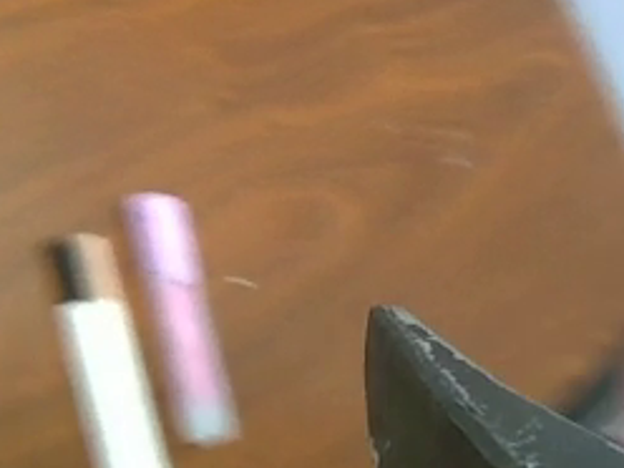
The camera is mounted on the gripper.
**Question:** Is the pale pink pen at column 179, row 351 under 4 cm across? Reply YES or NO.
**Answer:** YES

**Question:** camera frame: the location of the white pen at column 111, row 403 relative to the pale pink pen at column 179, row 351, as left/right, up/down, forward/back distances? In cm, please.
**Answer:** left 2.9 / down 1.8 / back 2.5

